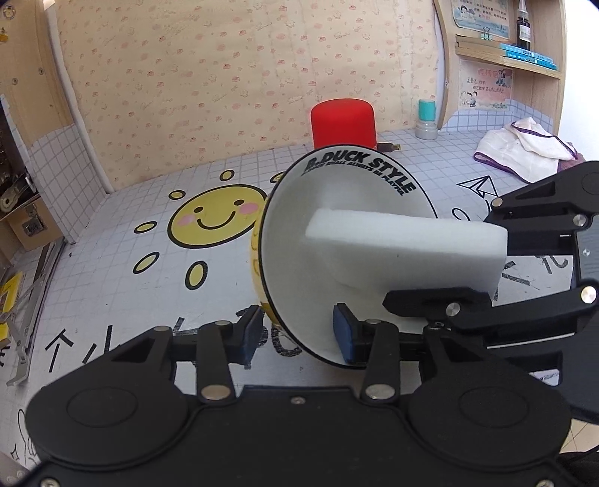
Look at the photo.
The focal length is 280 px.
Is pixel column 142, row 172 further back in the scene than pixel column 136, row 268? Yes.
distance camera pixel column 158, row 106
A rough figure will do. Approx. 337 mm.
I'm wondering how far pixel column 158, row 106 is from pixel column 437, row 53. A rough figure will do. Approx. 443 mm.
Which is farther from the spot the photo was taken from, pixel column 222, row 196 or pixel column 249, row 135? Pixel column 249, row 135.
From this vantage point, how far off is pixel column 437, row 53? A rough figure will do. Approx. 325 mm.
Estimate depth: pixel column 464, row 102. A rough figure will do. Approx. 369 mm.
